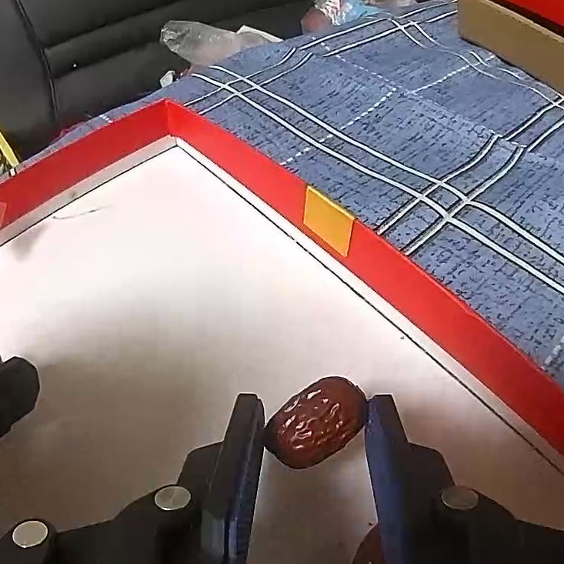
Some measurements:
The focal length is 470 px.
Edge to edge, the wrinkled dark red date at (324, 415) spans 1.7 cm.
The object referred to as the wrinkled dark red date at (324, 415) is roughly 2.6 cm long.
